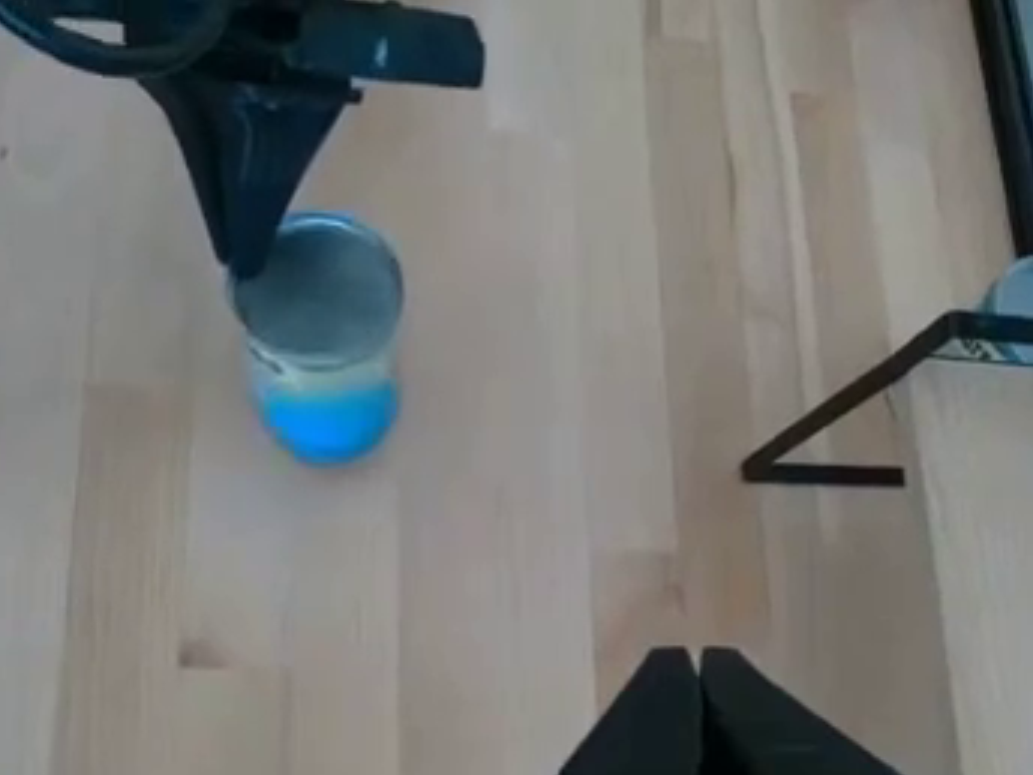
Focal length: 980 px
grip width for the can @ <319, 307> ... 2.2 in
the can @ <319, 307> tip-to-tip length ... 4.4 in
